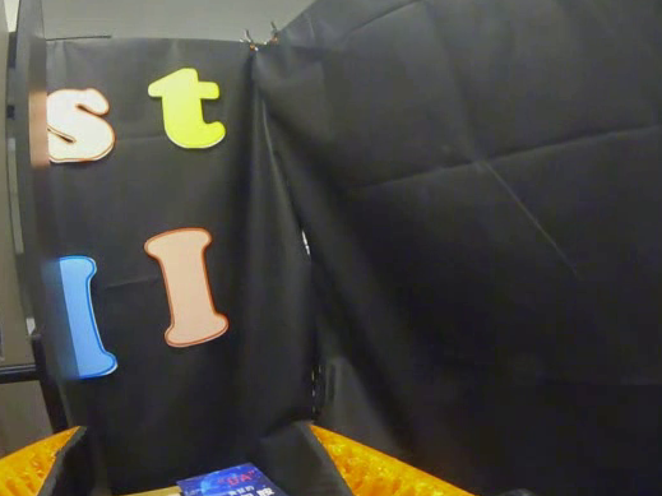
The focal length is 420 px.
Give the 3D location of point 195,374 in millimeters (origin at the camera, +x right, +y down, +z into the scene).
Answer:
(-306, 343, 892)

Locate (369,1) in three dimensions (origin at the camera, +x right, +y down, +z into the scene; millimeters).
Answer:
(134, -586, 742)

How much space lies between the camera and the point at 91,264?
740 mm

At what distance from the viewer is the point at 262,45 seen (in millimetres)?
1123

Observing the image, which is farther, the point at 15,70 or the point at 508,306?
the point at 508,306

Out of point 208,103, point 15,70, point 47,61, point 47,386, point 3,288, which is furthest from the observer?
point 208,103

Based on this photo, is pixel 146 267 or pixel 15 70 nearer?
pixel 15 70

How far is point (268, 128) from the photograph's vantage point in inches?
42.56

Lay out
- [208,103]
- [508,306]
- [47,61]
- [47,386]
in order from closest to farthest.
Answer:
[47,386], [508,306], [47,61], [208,103]

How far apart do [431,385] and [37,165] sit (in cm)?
76.4

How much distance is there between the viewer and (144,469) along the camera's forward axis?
782mm

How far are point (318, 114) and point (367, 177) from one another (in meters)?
0.239

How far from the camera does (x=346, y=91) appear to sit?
0.829 metres

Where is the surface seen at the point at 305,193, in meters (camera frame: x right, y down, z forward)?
(-0.058, -0.150, 0.995)

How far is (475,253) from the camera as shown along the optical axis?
2.089ft

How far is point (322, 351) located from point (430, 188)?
0.563 metres

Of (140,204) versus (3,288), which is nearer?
(3,288)

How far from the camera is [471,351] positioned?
0.672 metres

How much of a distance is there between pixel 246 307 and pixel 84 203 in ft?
1.603

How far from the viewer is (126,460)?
2.490 feet

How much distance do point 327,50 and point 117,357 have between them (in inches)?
36.66

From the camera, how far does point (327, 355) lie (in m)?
1.021

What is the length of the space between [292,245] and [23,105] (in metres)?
0.780
